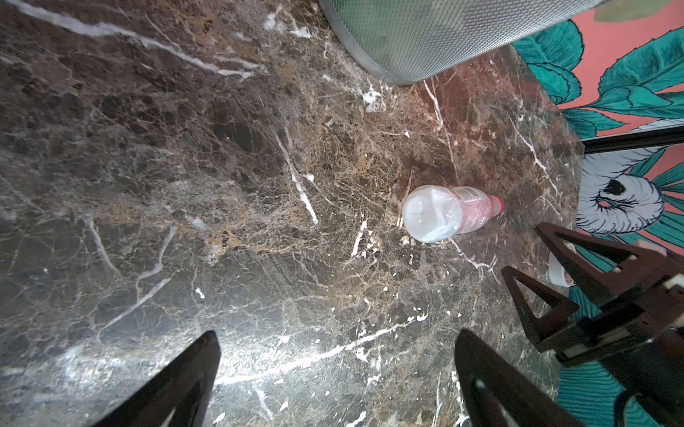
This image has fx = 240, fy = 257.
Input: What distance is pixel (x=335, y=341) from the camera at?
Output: Estimated at 24.5 cm.
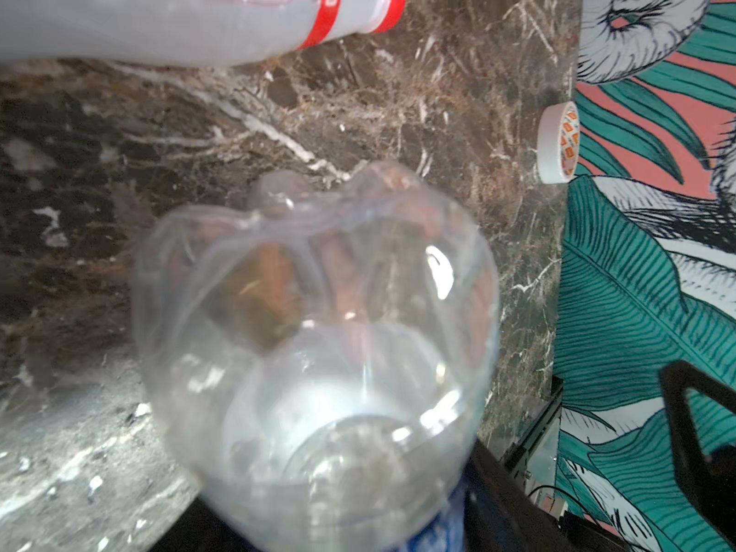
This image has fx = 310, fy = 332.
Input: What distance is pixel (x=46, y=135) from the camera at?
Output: Estimated at 9.2 cm.
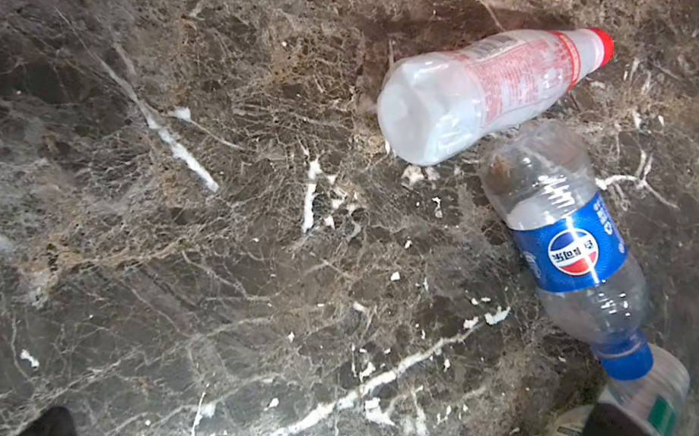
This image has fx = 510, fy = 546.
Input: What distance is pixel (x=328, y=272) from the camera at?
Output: Estimated at 29.7 cm.
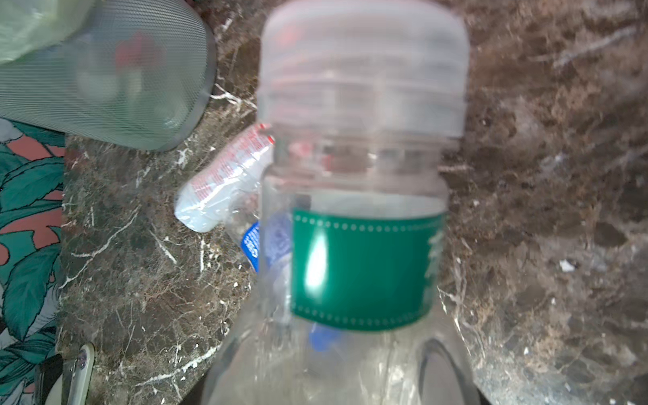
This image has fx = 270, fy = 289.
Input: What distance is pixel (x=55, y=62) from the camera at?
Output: Estimated at 26.1 cm.
